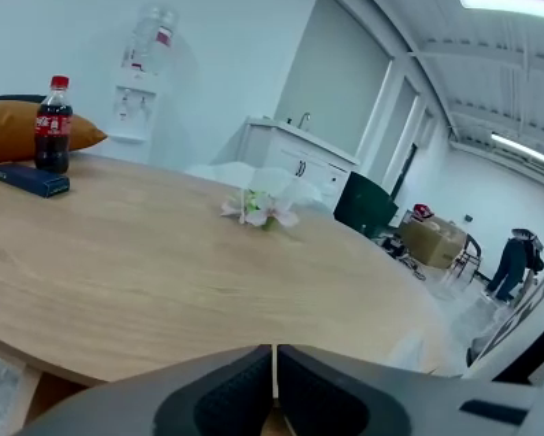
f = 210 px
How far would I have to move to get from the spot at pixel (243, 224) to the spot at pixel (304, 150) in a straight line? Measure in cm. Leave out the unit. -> 142
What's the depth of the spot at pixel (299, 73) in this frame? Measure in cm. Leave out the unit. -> 185
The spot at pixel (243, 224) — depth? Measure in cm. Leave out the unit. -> 30
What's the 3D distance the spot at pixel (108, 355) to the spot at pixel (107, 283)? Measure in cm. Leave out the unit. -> 6
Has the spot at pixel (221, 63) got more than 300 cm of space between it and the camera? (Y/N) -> N
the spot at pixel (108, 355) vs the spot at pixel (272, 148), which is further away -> spot at pixel (272, 148)
